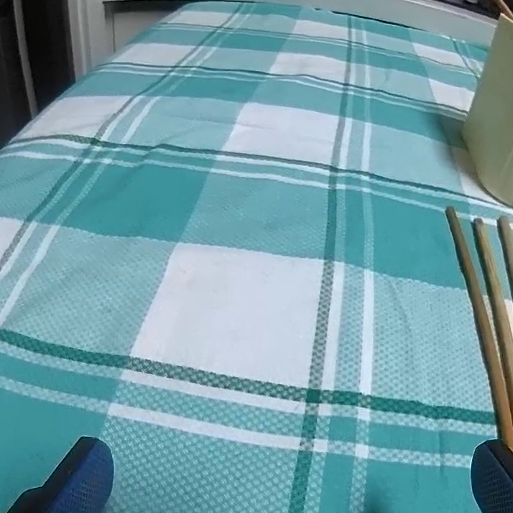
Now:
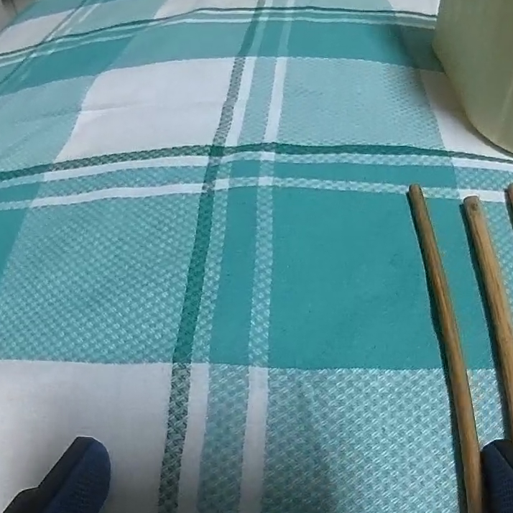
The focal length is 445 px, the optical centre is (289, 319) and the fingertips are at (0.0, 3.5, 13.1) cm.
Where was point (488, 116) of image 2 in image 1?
[492, 177]
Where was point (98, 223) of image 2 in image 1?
[264, 190]
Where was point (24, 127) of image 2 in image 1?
[188, 122]
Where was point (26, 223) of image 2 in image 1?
[210, 179]
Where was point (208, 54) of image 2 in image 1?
[318, 109]
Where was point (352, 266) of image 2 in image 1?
[415, 237]
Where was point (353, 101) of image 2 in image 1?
[412, 157]
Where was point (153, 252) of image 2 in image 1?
[303, 210]
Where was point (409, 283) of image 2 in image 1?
[444, 249]
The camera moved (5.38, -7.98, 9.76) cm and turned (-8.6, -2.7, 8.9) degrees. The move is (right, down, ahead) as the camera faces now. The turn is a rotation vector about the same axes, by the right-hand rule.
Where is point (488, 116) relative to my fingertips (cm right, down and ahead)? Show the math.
Match in image 1: (492, 177)
Lens distortion: too large to triangulate
Depth ≈ 16.8 cm
Right of the camera ≈ 8.8 cm
Down from the camera ≈ -9.0 cm
Offset = (right, down, depth) - fingertips = (8.8, -9.0, 16.8) - (0.0, 3.5, 13.1) = (8.8, -12.5, 3.7) cm
Between the fingers? no
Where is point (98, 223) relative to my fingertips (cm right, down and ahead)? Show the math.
Match in image 1: (264, 190)
Lens distortion: too large to triangulate
Depth ≈ 15.2 cm
Right of the camera ≈ -7.1 cm
Down from the camera ≈ -3.6 cm
Offset = (right, down, depth) - fingertips = (-7.1, -3.6, 15.2) - (0.0, 3.5, 13.1) = (-7.1, -7.1, 2.1) cm
Between the fingers? no
